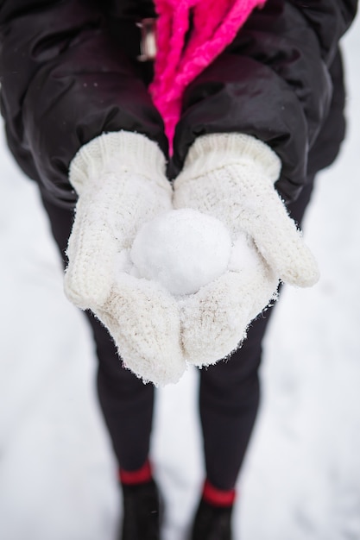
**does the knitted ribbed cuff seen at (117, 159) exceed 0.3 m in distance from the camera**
Yes.

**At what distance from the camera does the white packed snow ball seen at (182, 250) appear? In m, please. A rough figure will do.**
About 0.63 m.

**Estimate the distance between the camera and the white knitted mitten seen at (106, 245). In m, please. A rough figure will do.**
About 0.62 m.

